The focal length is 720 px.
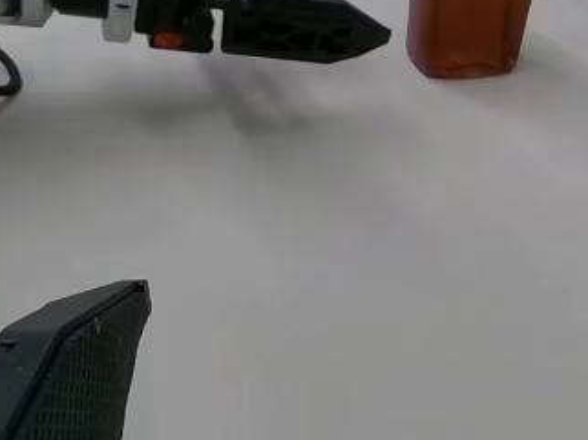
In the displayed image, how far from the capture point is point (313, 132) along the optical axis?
0.354 meters

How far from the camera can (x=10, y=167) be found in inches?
13.01

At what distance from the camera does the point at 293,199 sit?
1.017 feet

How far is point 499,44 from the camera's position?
39.9 cm

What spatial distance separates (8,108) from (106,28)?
0.262 ft

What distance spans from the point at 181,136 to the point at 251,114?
0.039 metres

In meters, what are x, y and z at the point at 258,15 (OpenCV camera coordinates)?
(-0.016, -0.091, 0.323)

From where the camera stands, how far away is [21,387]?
2.68 inches

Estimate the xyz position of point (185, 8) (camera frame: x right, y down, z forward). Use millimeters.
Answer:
(-49, -96, 329)

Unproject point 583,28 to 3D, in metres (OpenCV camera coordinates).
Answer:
(0.185, -0.123, 0.453)

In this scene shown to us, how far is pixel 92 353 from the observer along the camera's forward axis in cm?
8.1

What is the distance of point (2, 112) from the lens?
0.370 meters

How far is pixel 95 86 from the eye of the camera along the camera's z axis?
387 millimetres

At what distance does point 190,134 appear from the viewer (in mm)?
351
